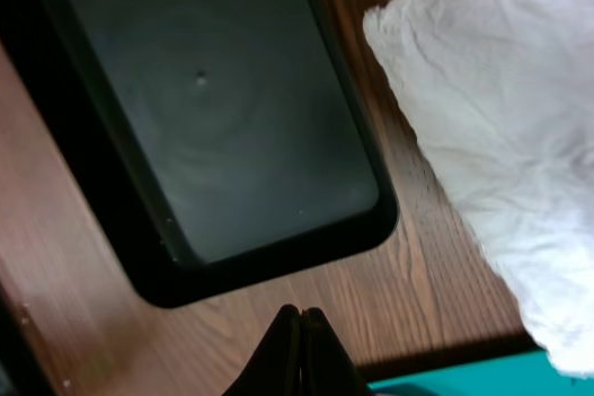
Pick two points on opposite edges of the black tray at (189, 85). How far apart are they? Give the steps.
Physical size ≈ 18.9 cm
Edge pixels: (67, 160), (340, 54)
Apparent size = √((340 - 67)² + (160 - 54)²) = 293 px
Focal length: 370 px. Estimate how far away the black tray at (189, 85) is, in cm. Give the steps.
Distance from the camera = focal length · physical size / apparent size = 370 · 18.9 / 293 = 23.9 cm
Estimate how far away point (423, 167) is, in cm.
23.6
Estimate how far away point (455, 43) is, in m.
0.116
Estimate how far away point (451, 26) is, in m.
0.114
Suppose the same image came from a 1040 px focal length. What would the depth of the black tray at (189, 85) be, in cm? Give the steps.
Distance from the camera = focal length · physical size / apparent size = 1040 · 18.9 / 293 = 67.1 cm
